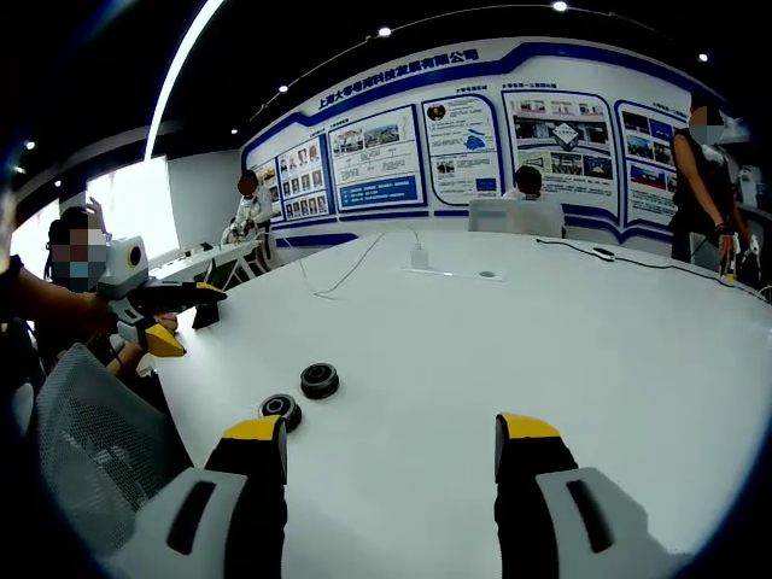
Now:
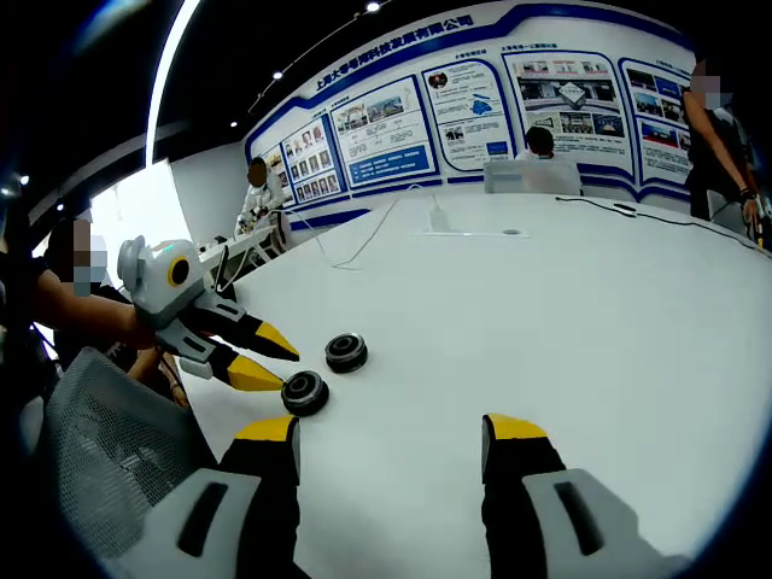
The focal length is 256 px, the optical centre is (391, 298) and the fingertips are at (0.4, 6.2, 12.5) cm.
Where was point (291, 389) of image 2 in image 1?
[267, 408]
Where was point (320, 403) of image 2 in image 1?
[294, 426]
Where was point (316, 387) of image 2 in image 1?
[290, 410]
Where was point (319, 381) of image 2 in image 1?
[293, 405]
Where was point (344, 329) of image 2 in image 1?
[320, 358]
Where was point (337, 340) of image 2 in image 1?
[312, 368]
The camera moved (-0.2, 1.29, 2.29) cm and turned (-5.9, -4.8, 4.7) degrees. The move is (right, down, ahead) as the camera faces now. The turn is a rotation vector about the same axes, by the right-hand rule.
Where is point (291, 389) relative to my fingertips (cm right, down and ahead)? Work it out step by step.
Same point in image 1: (267, 408)
Lens distortion: too large to triangulate
Depth ≈ 20.5 cm
Right of the camera ≈ -8.9 cm
Down from the camera ≈ 8.0 cm
From the fingertips = (right, down, depth) − fingertips = (-8.9, 8.0, 20.5) − (0.4, 6.2, 12.5) = (-9.3, 1.8, 8.0) cm
Between the fingers? no
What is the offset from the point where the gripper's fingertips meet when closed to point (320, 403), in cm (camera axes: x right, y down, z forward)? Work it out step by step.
Same point in image 1: (294, 426)
Lens distortion: too large to triangulate
Depth ≈ 20.2 cm
Right of the camera ≈ -6.1 cm
Down from the camera ≈ 9.1 cm
From the fingertips = (right, down, depth) − fingertips = (-6.1, 9.1, 20.2) − (0.4, 6.2, 12.5) = (-6.5, 2.9, 7.7) cm
Between the fingers? no
